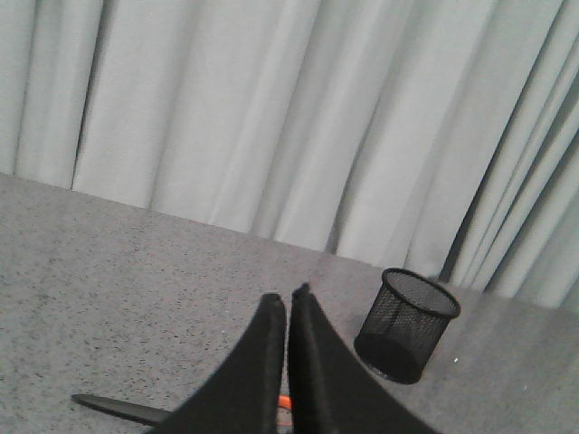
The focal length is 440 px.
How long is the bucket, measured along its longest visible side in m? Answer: 0.120
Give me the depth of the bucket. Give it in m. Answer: 0.468
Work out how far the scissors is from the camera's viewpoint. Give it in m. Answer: 0.329
